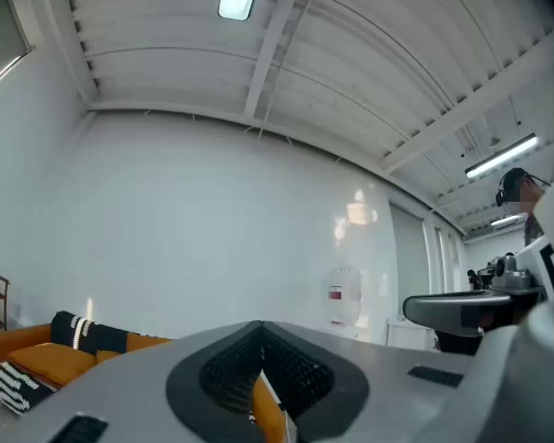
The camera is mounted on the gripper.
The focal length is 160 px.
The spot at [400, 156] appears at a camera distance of 6.0 feet.
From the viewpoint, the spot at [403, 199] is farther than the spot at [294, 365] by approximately 7.8 feet.
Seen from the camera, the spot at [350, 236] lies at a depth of 5.6 feet.
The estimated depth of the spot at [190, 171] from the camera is 4.2 feet.
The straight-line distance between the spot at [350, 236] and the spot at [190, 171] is 5.5 feet.
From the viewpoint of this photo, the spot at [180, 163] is 4.2 feet away.
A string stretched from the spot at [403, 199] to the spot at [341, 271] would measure 7.1 feet.
